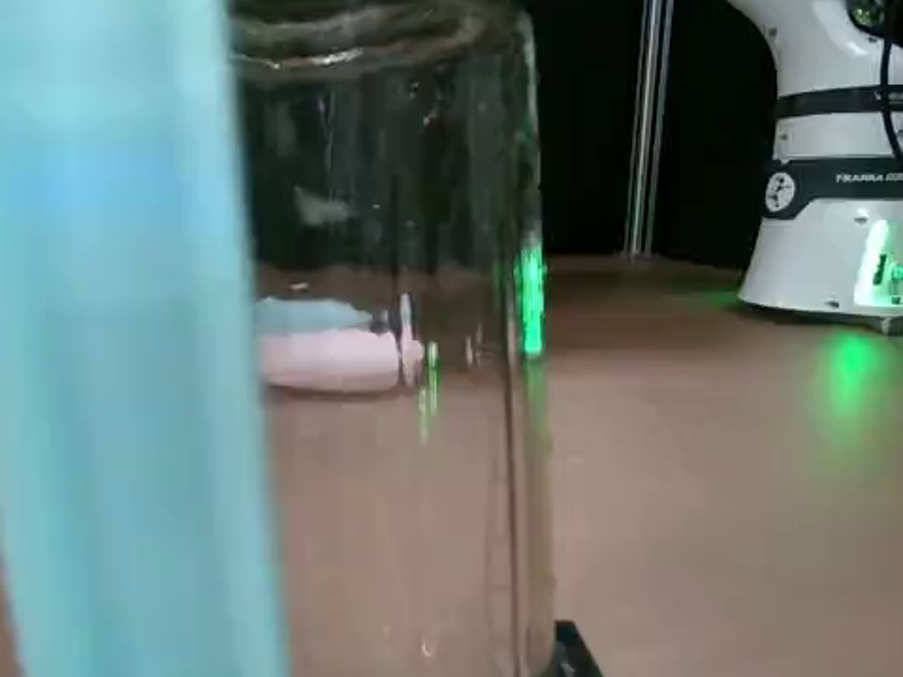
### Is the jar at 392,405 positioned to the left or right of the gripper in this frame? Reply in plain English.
The side of the gripper that the jar at 392,405 is on is the right.

